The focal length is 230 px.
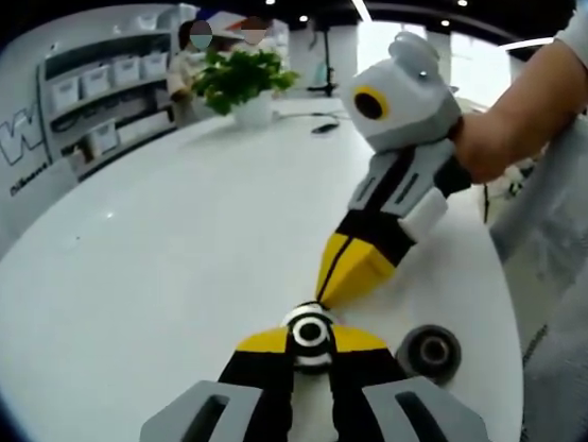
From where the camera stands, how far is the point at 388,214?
0.12 meters

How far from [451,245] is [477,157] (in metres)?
0.10

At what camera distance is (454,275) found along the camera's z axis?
0.16 meters

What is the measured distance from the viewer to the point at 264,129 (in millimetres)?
683

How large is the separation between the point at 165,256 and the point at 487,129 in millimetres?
325

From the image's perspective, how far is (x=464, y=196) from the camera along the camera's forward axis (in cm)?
26.5

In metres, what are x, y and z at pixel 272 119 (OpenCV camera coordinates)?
(-0.090, -0.402, 0.831)

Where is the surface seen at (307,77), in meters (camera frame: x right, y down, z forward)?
(0.231, -2.923, 3.915)

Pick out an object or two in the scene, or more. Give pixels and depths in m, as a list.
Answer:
- small metal wheel (311, 330): 0.123 m

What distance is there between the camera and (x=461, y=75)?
9.143ft

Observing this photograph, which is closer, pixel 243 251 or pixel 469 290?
pixel 469 290

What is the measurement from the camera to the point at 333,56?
12.083ft

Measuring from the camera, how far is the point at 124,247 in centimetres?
23.3

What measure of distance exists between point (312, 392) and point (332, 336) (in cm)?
4.5

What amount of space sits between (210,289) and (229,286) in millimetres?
17

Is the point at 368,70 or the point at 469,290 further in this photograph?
the point at 469,290

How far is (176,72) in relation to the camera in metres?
1.13

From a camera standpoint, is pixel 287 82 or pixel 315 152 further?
pixel 287 82
